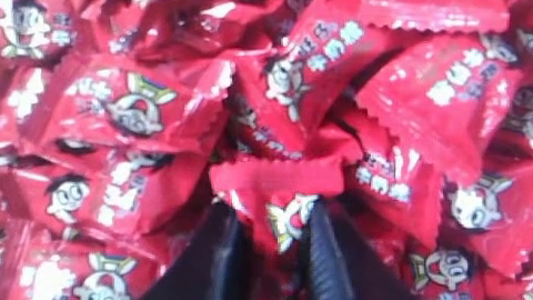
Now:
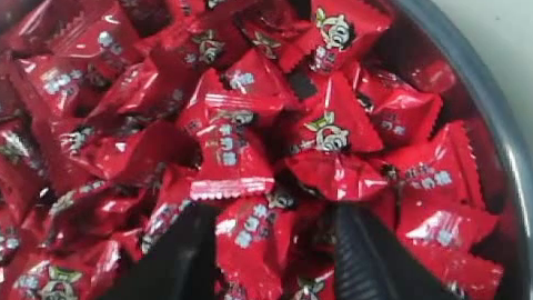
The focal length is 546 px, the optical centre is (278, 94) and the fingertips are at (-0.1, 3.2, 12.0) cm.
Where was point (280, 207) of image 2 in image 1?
[502, 60]
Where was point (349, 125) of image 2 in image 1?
out of view
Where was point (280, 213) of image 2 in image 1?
[503, 69]
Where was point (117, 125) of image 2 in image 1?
out of view
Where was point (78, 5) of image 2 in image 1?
out of view
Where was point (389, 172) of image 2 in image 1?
out of view
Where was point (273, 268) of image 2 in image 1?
[475, 142]
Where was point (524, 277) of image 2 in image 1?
out of view
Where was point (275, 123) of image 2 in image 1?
out of view
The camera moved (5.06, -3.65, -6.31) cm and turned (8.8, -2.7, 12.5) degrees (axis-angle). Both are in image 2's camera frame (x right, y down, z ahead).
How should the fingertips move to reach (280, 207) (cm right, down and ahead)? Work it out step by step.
In image 1: (502, 60)
Lens distortion: small
With the camera's turn undone = (502, 60) rotated by (-8.8, 2.7, -12.5) degrees = (528, 92)
Disparity in x = 528 - 280 = 248 px
Pixels from centre = 528 - 278 = 250 px
Depth = (focal length · move right - pixels from centre · move ahead) / disparity = (546 · 5.06 - 250 · (-6.31)) / 248 = (2762.76 - (-1577.5)) / 248 = 4340.26 / 248 = 17.5 cm
Right of the camera = (x - centre x) · depth / focal length = (280 - 278) · 17.5 / 546 = 0.1 cm
Down from the camera = (y - centre y) · depth / focal length = (207 - 94) · 17.5 / 546 = 3.6 cm
Offset = (right, down, depth) - fingertips = (0.1, 3.6, 17.5) - (-0.1, 3.2, 12.0) = (0.2, 0.4, 5.5) cm
Is that point where the fingertips would close? no
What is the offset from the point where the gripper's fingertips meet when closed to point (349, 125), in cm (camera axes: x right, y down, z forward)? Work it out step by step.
In image 1: out of view, so can't triangulate
Estimated depth ≈ 19.2 cm
Right of the camera = (x - centre x) · depth / focal length = (349 - 278) · 19.2 / 546 = 2.5 cm
Down from the camera = (y - centre y) · depth / focal length = (125 - 94) · 19.2 / 546 = 1.1 cm
Offset = (right, down, depth) - fingertips = (2.5, 1.1, 19.2) - (-0.1, 3.2, 12.0) = (2.6, -2.1, 7.2) cm
Is that point where the fingertips would close? no
